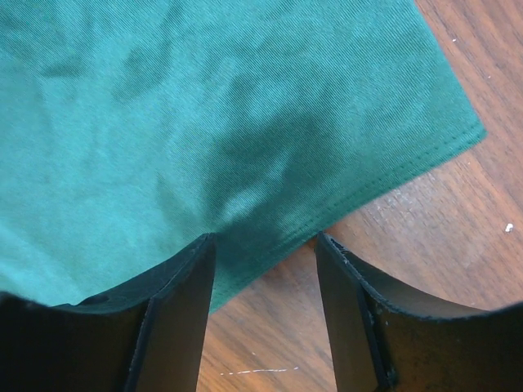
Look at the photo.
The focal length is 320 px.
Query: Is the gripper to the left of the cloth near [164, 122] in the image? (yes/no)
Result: no
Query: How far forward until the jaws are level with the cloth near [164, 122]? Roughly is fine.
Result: roughly 4 cm
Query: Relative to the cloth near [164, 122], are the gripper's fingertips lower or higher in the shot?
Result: lower
